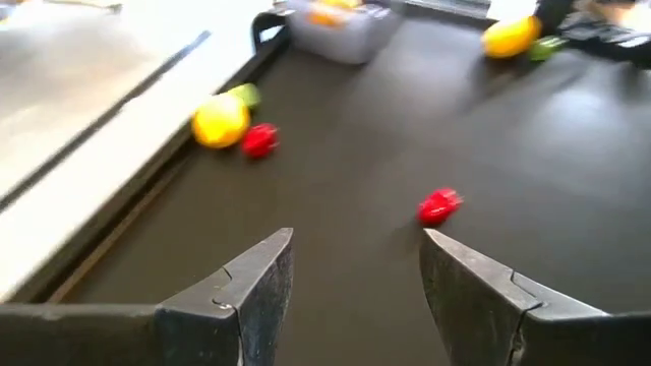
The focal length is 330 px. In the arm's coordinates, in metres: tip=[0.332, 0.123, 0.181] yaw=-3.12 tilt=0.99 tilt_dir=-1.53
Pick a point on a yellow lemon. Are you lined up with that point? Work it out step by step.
Yellow lemon: at (222, 118)
Spot straight below the gripper: (348, 353)
Offset right in the image ≈ -0.133 m
Offset up in the image ≈ 0.228 m
Image right, in the arm's axes = (cos(yaw), sin(yaw)) = (cos(-3.12), sin(-3.12)) = (-1.000, -0.022)
Image up, in the arm's axes = (-sin(yaw), cos(yaw)) = (0.022, -1.000)
Move = offset right × image right + offset up × image up = -0.133 × (-1.000, -0.022) + 0.228 × (0.022, -1.000) = (0.138, -0.225) m
Goal = tip + move = (0.332, 0.123) + (0.138, -0.225) = (0.470, -0.102) m
Length of the move = √(0.138² + (-0.225)²) = 0.264 m
Lined up (within 0.02 m)? 0.264 ≥ 0.02, so no
